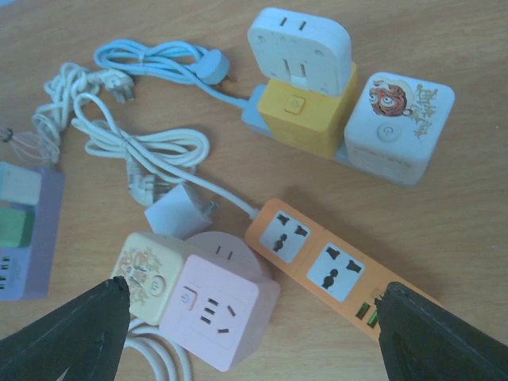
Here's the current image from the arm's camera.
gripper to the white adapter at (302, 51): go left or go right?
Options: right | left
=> right
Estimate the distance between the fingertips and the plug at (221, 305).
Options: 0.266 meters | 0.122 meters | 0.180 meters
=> 0.122 meters
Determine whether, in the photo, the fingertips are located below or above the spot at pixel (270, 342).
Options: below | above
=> above
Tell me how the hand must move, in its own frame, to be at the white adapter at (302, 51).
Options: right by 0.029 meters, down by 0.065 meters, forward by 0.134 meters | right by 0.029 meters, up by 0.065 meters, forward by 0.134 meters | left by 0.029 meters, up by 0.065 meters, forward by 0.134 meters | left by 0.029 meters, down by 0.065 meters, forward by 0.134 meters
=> right by 0.029 meters, up by 0.065 meters, forward by 0.134 meters
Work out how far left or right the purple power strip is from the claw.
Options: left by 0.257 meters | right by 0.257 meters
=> left by 0.257 meters
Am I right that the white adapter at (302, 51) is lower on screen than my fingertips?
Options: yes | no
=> no
